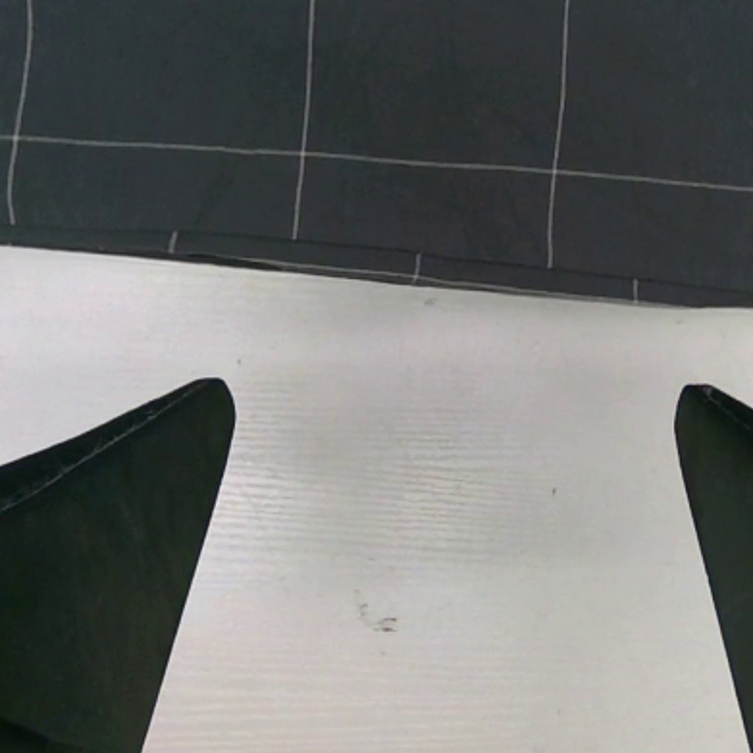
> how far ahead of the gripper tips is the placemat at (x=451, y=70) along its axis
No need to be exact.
17 centimetres.
